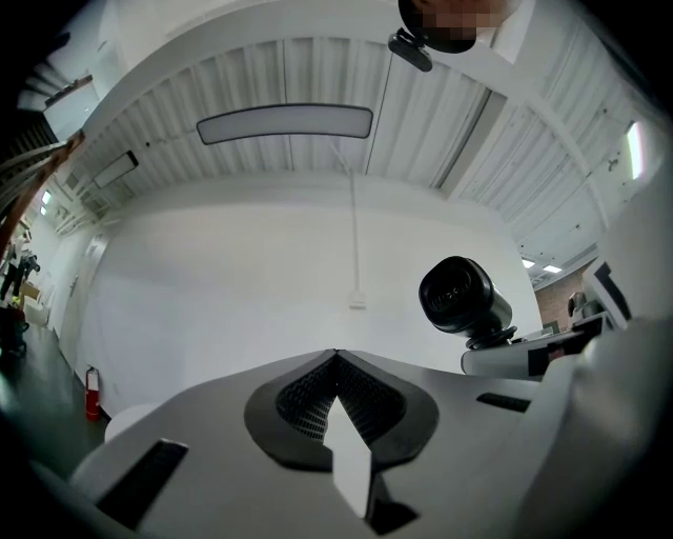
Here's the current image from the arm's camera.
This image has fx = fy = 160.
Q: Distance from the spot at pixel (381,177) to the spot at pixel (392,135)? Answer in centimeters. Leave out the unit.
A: 41.8
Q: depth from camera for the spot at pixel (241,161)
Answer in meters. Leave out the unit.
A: 1.233
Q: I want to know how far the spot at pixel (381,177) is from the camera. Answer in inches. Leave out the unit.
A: 55.2
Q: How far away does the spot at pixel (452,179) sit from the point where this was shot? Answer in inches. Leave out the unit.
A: 48.3
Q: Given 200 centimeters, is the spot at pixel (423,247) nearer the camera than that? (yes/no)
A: yes
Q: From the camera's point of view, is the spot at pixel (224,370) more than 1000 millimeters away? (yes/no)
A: no
